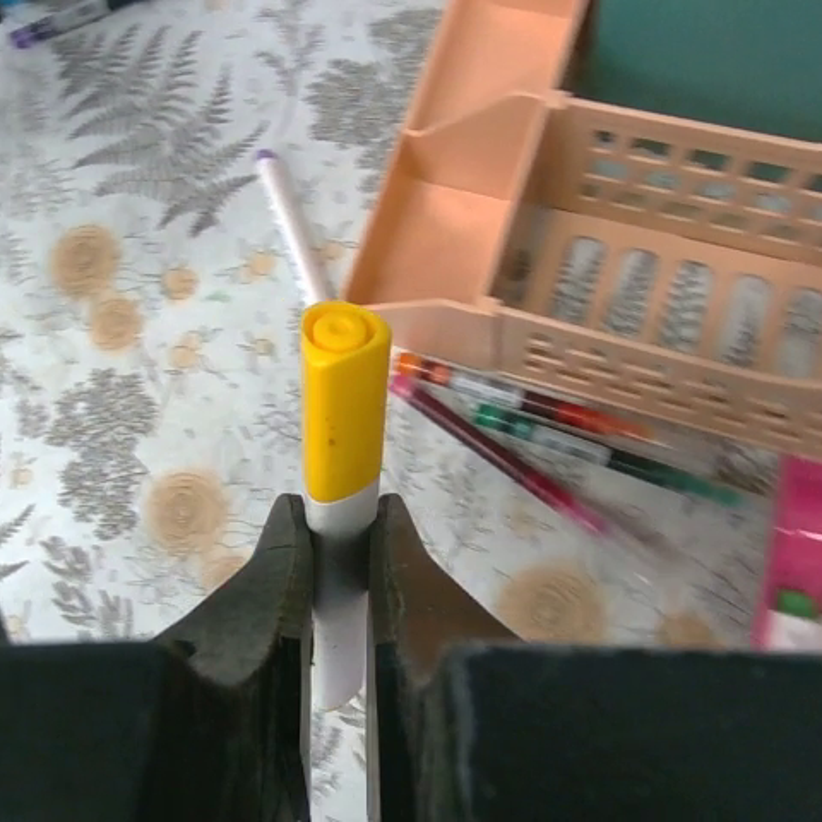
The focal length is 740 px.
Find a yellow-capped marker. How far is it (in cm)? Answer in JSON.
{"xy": [346, 333], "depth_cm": 9.6}
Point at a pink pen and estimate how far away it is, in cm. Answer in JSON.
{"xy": [533, 480], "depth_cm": 31.9}
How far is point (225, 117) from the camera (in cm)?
38.8
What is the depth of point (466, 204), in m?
0.35
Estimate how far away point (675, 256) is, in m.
0.33
